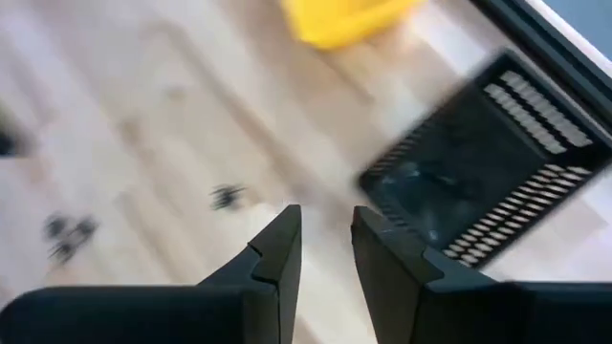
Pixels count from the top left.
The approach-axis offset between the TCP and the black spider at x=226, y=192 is 0.20 m.
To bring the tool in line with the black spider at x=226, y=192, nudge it left.
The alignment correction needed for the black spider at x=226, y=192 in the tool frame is 0.09 m to the left and 0.08 m down.
